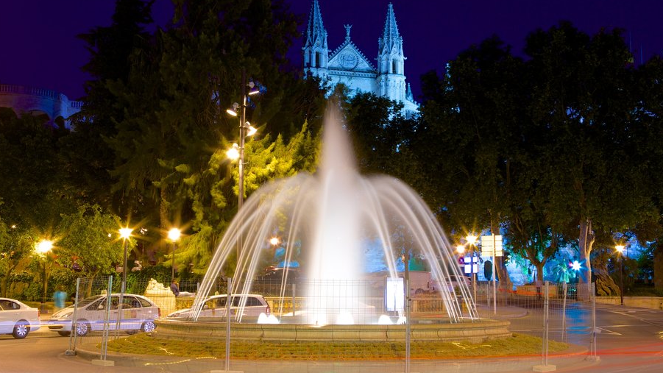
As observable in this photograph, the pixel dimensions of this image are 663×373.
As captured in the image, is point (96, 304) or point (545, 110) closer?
point (96, 304)

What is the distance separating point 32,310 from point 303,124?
16899 millimetres

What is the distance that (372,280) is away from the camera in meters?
24.2

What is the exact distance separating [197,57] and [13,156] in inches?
700

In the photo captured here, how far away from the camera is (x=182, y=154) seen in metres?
37.3

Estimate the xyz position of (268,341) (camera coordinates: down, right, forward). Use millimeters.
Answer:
(3737, -1523, 16793)

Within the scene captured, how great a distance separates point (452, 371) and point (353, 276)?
697cm

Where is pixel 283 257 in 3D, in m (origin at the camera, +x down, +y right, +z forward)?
(4.92, -3.30, 48.16)

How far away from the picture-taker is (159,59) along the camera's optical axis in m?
41.4

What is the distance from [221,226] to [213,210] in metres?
1.20

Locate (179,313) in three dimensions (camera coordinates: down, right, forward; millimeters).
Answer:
(4294, -5113, 23534)

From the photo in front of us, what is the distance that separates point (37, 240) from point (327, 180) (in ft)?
81.3

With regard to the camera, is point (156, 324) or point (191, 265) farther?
point (191, 265)

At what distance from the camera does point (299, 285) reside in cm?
2300

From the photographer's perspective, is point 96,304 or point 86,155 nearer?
point 96,304

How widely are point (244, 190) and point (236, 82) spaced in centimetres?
739

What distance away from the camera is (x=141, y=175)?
3877cm

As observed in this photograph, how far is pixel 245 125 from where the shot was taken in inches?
1070

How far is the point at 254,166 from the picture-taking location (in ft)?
111

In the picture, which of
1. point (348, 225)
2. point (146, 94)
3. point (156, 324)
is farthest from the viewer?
point (146, 94)

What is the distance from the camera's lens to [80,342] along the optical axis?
20.5 m

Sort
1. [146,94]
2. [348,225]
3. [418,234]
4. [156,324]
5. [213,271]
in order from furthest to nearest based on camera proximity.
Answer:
1. [418,234]
2. [146,94]
3. [213,271]
4. [348,225]
5. [156,324]

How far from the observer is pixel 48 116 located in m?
67.9
